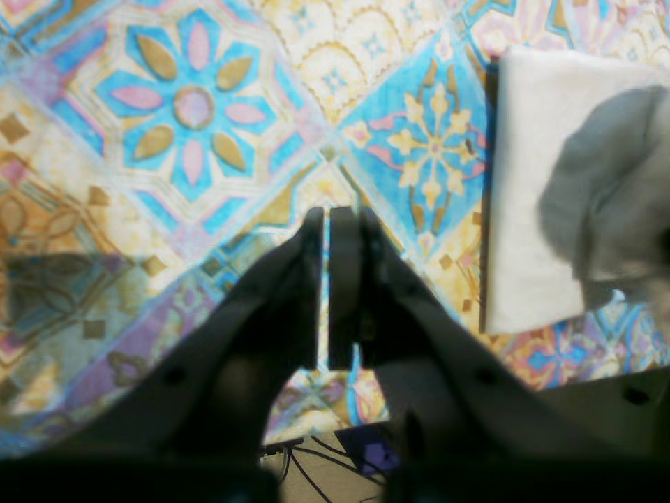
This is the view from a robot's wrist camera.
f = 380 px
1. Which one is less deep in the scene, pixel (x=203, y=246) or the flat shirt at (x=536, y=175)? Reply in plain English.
Pixel (x=203, y=246) is closer to the camera.
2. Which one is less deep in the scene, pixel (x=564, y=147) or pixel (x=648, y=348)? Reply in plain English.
Pixel (x=564, y=147) is closer to the camera.
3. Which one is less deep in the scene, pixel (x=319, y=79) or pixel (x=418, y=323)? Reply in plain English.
Pixel (x=418, y=323) is closer to the camera.
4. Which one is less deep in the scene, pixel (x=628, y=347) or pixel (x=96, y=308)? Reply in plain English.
Pixel (x=96, y=308) is closer to the camera.
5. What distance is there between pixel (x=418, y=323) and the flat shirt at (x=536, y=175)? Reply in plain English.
Close to 8.2 inches.
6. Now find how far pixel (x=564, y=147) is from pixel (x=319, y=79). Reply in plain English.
About 6.8 inches.
